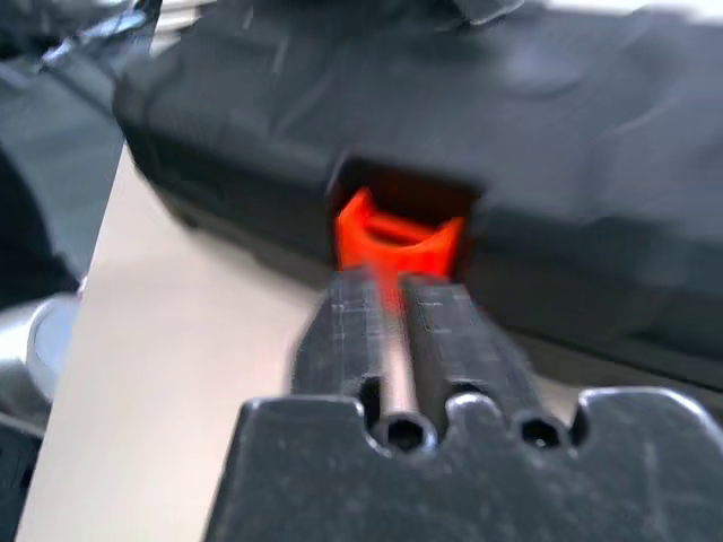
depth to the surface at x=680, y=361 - 4 inches
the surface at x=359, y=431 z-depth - 2 inches
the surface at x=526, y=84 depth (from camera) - 5 inches
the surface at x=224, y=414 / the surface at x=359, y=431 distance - 4 inches
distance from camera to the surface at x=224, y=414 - 6 inches
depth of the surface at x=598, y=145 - 4 inches
